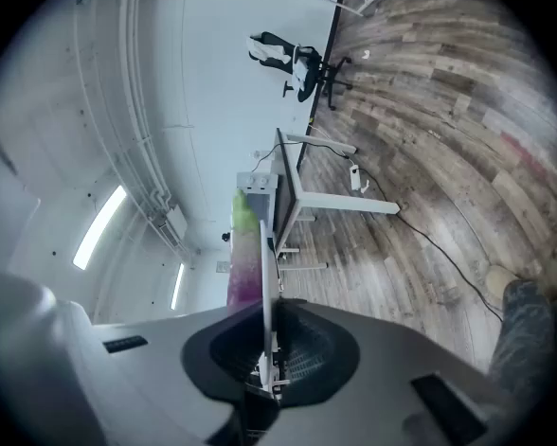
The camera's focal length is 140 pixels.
Of the eggplant @ 243,261 and pixel 337,264, the one sitting further away is pixel 337,264.
By my estimate, pixel 163,226 is 267 centimetres from the camera.
Looking through the camera, pixel 184,130 is about 197 centimetres away.
The estimated depth of pixel 380,238 from the camera is 93 centimetres.
From the viewpoint of this photo, pixel 171,272 is 338 centimetres away.
In camera coordinates, pixel 260,127 has a depth of 214 centimetres.
Seen from the camera, pixel 284,224 lies at a depth of 73 centimetres.
A string stretched from pixel 380,238 to the eggplant @ 243,261 would measure 113 centimetres.
